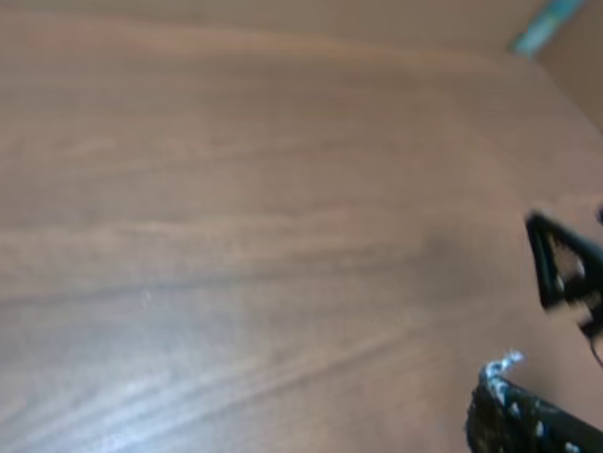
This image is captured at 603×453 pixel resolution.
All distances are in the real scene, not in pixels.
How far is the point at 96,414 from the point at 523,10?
103.4 cm

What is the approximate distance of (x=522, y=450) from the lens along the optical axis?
8.6 centimetres

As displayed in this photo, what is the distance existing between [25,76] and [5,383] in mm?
377

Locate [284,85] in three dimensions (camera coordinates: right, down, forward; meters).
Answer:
(-0.028, -0.209, 0.754)

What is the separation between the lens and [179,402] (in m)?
0.432

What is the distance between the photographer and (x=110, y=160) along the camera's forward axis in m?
0.549

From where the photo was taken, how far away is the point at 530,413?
0.084 m

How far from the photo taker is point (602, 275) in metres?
0.408

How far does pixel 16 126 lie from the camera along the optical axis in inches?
20.68

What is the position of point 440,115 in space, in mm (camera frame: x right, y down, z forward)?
(223, -182, 866)

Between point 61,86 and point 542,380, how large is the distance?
65.5 cm

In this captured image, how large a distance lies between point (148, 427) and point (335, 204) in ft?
1.149

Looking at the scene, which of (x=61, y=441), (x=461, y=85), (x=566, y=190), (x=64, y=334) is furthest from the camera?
(x=461, y=85)

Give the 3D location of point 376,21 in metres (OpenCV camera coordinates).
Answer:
(0.128, -0.361, 0.911)

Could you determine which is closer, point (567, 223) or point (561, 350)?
point (561, 350)

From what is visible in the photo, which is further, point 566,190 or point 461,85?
point 461,85

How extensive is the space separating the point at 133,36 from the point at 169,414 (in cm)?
52.1

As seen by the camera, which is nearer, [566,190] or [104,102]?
[104,102]

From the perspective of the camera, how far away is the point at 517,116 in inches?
37.64

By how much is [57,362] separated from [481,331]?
46.0cm

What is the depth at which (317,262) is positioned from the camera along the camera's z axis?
1.910 feet

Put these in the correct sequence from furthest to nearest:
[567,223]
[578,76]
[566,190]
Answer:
[578,76] > [566,190] > [567,223]

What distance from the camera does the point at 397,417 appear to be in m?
0.510
